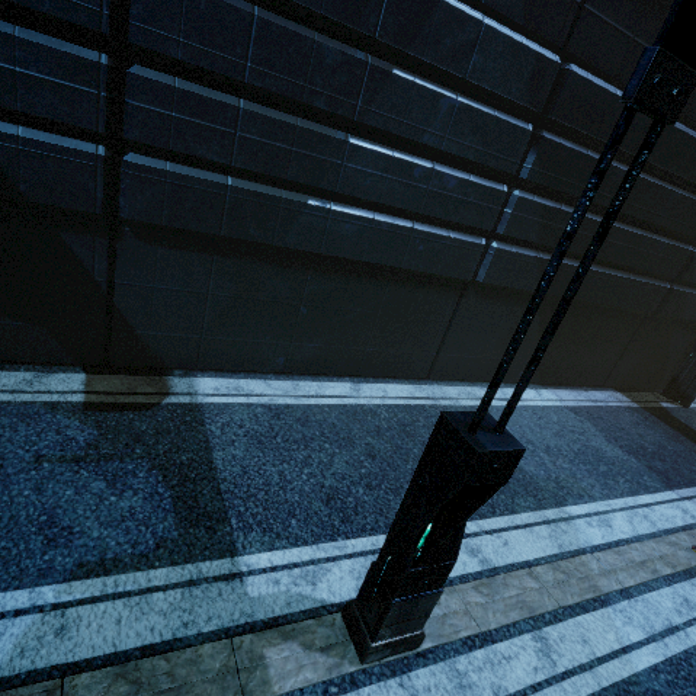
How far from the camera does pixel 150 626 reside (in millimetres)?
3877

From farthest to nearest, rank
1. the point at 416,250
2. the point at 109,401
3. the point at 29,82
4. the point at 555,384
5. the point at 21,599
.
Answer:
the point at 555,384 > the point at 416,250 > the point at 109,401 > the point at 29,82 > the point at 21,599

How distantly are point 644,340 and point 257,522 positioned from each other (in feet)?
38.1

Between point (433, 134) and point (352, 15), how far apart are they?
6.18 ft

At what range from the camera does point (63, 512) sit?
15.2 feet

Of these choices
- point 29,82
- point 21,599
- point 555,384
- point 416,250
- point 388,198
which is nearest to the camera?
point 21,599

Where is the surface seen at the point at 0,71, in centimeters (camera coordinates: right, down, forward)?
(-351, -278, 497)

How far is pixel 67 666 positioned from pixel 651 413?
13.2 m

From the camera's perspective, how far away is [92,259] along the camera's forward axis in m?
6.28

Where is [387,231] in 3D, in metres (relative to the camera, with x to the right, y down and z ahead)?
(0.63, -1.83, 7.53)

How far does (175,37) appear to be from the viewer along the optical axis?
5.37m

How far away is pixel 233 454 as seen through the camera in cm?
612

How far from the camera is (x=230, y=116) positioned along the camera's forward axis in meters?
5.94

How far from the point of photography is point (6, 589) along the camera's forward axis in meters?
3.84

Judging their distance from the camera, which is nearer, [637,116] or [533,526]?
[533,526]

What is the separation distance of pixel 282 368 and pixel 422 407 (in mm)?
2720

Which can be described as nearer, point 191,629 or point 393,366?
point 191,629

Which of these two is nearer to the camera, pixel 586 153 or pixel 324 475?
pixel 324 475

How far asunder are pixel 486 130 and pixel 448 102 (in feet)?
2.72

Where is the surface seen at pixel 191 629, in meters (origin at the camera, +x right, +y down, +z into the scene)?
(-1.37, 2.48, 3.96)

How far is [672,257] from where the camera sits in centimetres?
1067

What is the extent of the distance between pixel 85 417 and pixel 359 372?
4.72 meters

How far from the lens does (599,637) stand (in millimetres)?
5024
